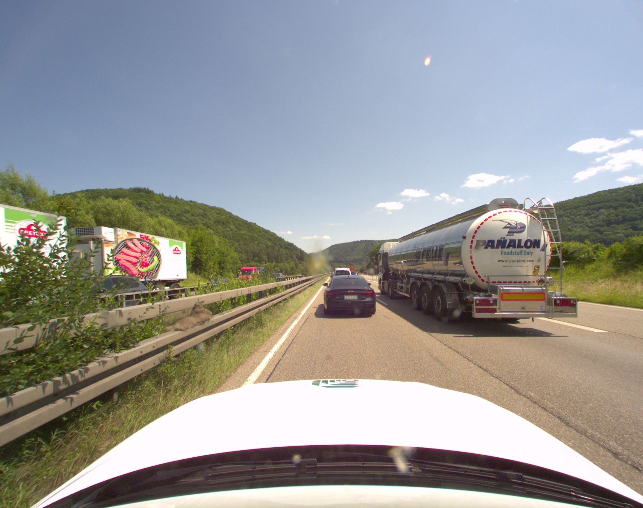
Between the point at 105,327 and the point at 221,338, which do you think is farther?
the point at 221,338

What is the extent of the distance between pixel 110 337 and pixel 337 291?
7.05 metres

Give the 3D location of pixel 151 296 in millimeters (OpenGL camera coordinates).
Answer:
(-4377, -1106, -7517)

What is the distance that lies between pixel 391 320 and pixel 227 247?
6101cm

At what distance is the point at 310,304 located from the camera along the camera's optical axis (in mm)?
13528

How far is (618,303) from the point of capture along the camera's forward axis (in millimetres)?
12211

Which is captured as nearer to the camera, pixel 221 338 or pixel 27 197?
pixel 221 338

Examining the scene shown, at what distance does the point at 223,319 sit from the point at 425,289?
23.3 ft

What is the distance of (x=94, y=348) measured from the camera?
2469 millimetres

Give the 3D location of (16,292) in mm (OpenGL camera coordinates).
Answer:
(-2412, -307, -2344)

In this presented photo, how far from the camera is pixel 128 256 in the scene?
50.0 feet

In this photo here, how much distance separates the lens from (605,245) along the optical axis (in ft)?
103

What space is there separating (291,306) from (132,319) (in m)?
8.43

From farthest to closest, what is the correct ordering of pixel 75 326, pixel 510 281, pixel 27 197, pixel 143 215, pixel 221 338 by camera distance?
1. pixel 143 215
2. pixel 27 197
3. pixel 510 281
4. pixel 221 338
5. pixel 75 326

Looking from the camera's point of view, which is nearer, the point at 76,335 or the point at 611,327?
the point at 76,335

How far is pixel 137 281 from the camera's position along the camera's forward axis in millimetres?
3278

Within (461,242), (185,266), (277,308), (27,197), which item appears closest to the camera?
(461,242)

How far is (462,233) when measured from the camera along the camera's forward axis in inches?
302

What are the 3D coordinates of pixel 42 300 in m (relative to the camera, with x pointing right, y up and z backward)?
(-2.46, -0.41, -2.60)

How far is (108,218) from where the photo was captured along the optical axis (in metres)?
33.5

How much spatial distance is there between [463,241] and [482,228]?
700mm

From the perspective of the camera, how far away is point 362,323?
8.26 meters

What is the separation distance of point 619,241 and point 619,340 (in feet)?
116
